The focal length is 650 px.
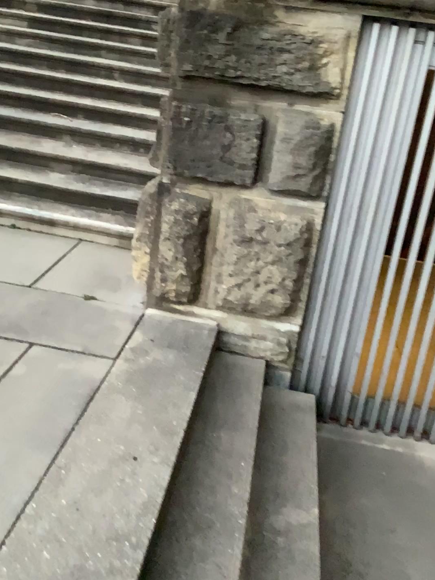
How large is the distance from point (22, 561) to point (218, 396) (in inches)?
53.8

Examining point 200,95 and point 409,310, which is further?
point 409,310

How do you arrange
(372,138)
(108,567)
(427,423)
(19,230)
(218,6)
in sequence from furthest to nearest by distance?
(19,230), (427,423), (372,138), (218,6), (108,567)

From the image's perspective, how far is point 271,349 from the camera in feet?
11.6

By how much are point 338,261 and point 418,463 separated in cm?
115

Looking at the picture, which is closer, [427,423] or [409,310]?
[409,310]

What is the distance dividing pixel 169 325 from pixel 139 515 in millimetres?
1413

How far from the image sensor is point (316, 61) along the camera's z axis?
9.64ft

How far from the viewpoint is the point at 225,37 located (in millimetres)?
2934

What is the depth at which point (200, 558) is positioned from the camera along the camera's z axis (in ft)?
7.08

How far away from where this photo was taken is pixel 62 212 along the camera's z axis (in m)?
4.55

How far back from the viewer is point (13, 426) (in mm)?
2424

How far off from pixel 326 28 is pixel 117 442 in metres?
1.99

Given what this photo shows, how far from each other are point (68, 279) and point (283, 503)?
1772mm

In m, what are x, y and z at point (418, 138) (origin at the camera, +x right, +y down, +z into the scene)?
(0.97, -0.73, 3.10)

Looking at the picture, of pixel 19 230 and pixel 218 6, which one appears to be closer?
pixel 218 6

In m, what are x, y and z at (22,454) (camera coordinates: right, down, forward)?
(-0.67, 0.56, 2.29)

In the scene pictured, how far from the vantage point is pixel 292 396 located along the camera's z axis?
3.49 m

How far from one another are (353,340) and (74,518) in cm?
200

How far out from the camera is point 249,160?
314 centimetres

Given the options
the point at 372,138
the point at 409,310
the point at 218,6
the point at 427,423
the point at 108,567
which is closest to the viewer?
the point at 108,567

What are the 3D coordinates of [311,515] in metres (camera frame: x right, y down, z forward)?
(0.38, 0.91, 2.68)

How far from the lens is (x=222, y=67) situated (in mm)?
2982
